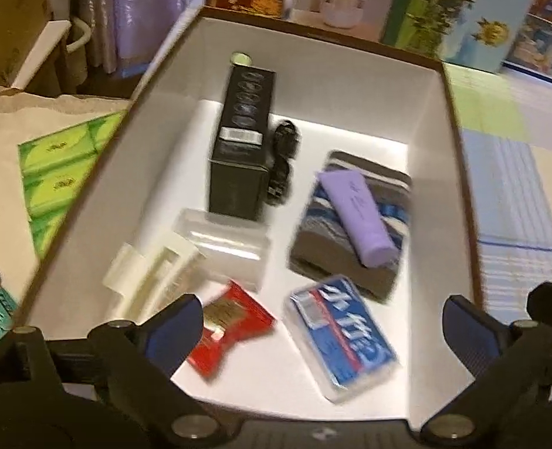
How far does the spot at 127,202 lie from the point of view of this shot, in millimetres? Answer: 328
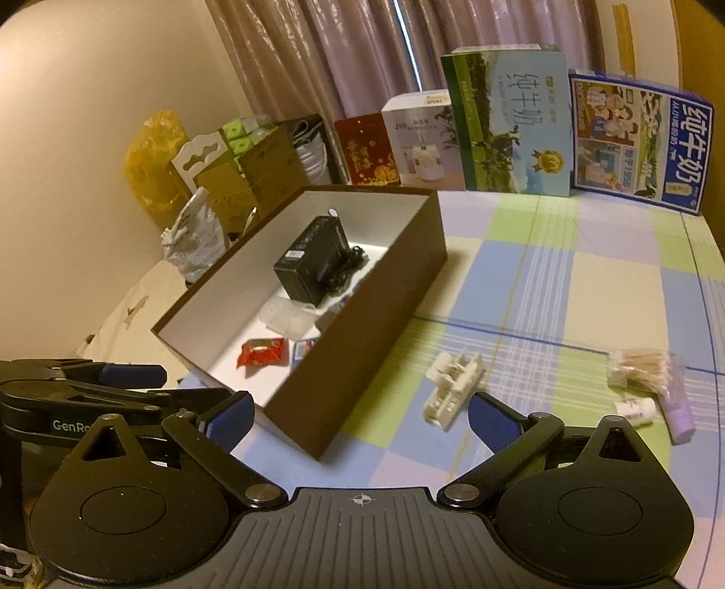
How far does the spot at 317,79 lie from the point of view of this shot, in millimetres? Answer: 1351
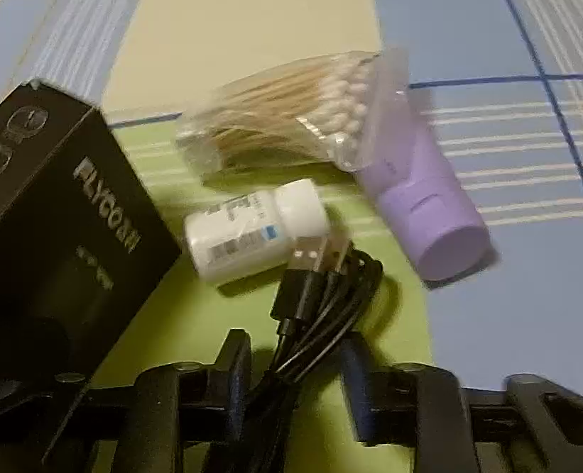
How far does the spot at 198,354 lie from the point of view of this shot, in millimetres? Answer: 183
